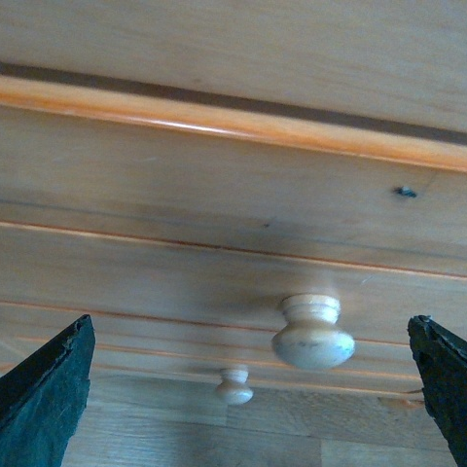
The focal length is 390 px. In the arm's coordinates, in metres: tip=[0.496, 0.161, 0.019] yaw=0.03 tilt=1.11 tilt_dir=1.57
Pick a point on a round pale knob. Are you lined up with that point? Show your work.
Round pale knob: pixel (312, 332)
Spot straight below the gripper: (190, 450)
Offset right in the image ~ 0.021 m
Offset up in the image ~ 0.002 m
Image right, in the arm's axes = (cos(yaw), sin(yaw)) = (cos(0.03), sin(0.03)) = (1.000, 0.030)
Image up, in the arm's axes = (-sin(yaw), cos(yaw)) = (-0.030, 1.000)
Move = offset right * image right + offset up * image up = 0.021 * (1.000, 0.030) + 0.002 * (-0.030, 1.000) = (0.021, 0.003) m
Goal = tip + move = (0.496, 0.161) + (0.021, 0.003) = (0.517, 0.164) m
Length of the move = sqrt(0.021**2 + 0.003**2) = 0.021 m
Lined up (within 0.02 m)? 0.021 >= 0.02, so no
